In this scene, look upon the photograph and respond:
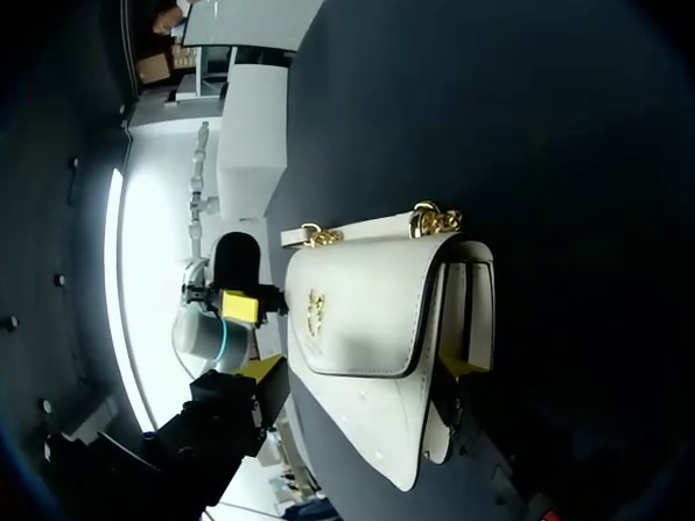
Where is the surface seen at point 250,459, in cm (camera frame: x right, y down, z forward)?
(-139.5, 275.3, 240.2)

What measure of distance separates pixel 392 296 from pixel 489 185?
7.4 centimetres

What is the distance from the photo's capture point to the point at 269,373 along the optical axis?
0.095 m

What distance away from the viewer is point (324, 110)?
0.284 metres

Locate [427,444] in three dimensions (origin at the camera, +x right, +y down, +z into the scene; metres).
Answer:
(0.042, 0.099, 0.101)

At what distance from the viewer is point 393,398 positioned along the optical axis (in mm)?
99

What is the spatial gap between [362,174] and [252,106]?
0.407 metres

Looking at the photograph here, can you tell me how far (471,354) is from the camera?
10.0cm

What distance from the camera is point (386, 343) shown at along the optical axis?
3.84 inches

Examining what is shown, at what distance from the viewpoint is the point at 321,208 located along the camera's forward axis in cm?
30.8

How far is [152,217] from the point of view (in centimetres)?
215.5

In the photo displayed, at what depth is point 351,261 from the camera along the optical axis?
13.5 centimetres

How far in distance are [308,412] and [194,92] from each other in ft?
11.869

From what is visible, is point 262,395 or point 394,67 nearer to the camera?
point 262,395

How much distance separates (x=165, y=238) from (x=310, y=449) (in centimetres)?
266.1

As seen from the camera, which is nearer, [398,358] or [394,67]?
[398,358]

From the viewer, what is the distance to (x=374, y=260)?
11.7cm

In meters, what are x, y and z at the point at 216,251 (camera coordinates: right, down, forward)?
(-0.175, -0.013, 0.297)

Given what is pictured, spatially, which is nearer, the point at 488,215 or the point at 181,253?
the point at 488,215

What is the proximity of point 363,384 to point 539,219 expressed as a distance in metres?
0.120

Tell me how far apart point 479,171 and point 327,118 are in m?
0.235

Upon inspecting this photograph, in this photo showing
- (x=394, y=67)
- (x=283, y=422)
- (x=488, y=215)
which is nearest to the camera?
(x=488, y=215)

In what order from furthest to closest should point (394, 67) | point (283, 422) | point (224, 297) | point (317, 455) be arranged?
point (283, 422) → point (317, 455) → point (224, 297) → point (394, 67)
